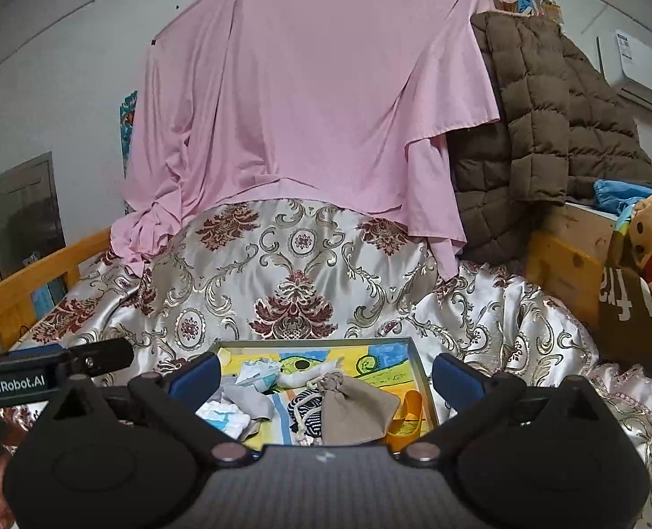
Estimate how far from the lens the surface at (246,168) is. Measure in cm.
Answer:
102.9 centimeters
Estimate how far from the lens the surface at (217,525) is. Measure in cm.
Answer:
3.5 centimeters
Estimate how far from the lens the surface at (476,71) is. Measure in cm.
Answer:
60.5 centimeters
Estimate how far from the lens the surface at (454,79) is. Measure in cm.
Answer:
64.7 centimeters
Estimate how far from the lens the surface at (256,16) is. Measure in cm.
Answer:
88.4 centimeters
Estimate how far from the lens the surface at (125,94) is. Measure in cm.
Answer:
101.9 centimeters
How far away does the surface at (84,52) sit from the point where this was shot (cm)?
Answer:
93.6 centimeters
